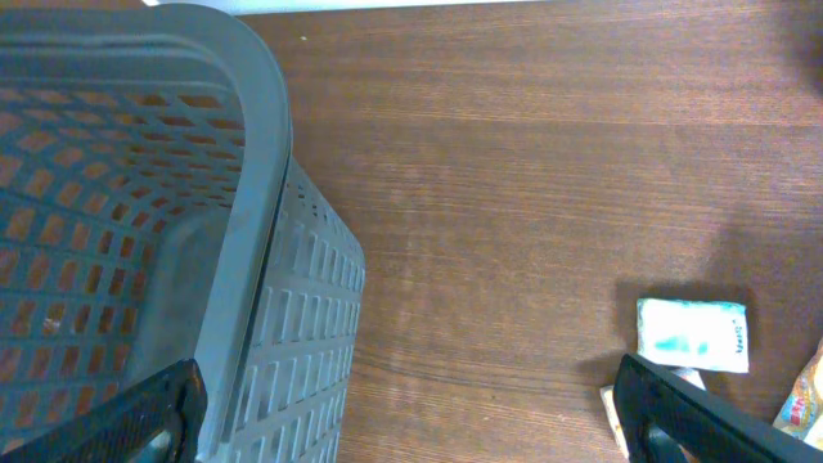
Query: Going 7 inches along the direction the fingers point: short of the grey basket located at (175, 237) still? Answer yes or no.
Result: Yes
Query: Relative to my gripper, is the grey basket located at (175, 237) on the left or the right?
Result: left
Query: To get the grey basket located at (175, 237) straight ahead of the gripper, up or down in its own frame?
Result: Down
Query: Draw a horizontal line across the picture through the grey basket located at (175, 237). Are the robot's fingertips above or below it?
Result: Below
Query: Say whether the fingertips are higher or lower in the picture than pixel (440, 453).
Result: Higher
